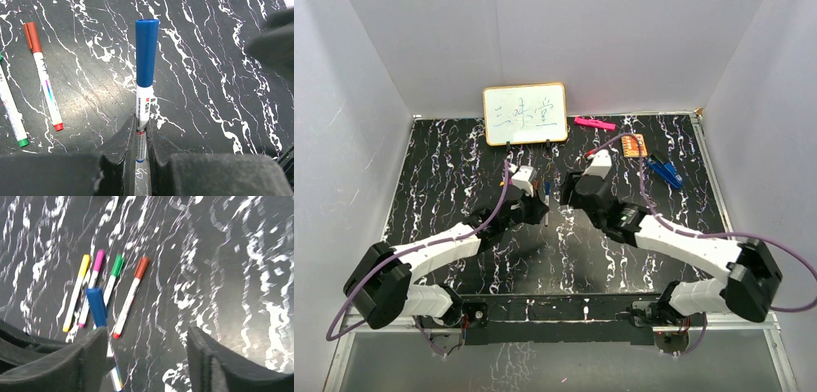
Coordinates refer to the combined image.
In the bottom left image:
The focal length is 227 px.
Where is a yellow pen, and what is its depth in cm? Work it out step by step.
Location: (77, 288)
Opposite edges: (65, 332), (87, 254)
Apparent span = √((87 − 65)² + (332 − 254)²) = 81 px
Physical span ≈ 14.6 cm
Distance = focal length × physical span ÷ apparent span = 227 × 14.6 ÷ 81 = 40.9 cm
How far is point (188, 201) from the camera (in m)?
0.395
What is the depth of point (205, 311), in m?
0.332
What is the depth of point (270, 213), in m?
0.344
